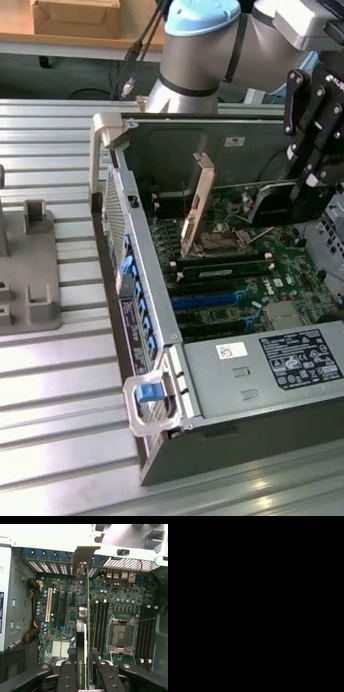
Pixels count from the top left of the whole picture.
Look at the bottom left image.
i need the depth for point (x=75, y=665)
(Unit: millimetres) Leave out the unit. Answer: 107
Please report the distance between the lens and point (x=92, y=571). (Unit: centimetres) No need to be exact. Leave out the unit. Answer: 29
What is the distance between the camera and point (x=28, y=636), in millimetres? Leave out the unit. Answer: 284
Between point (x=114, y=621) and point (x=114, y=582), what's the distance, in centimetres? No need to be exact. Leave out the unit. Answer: 10
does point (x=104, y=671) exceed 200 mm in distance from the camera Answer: no
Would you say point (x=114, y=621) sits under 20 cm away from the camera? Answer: no
